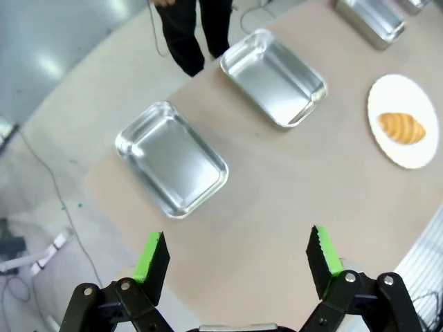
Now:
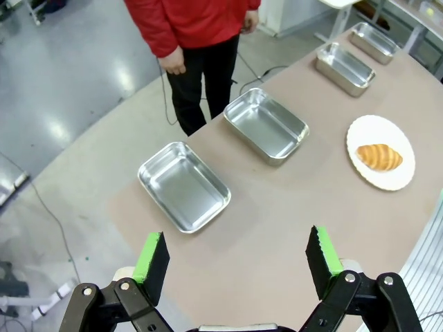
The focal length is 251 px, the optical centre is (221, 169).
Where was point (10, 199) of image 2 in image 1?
[1, 151]
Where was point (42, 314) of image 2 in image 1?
[41, 268]
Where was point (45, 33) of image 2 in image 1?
out of view
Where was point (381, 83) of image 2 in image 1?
[409, 37]
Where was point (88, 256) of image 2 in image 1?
[81, 202]
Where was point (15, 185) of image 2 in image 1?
[3, 137]
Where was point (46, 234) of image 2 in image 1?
[37, 183]
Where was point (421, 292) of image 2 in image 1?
[420, 271]
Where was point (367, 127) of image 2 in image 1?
[391, 89]
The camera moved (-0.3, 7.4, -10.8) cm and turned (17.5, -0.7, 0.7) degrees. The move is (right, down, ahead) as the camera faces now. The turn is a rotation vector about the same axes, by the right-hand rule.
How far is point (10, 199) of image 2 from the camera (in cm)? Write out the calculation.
Same point in image 1: (1, 151)
Lens distortion: too large to triangulate
Depth by eye: about 152.3 cm
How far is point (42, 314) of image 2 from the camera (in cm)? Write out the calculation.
Same point in image 1: (41, 268)
Lens distortion: too large to triangulate
Depth by eye: about 112.2 cm
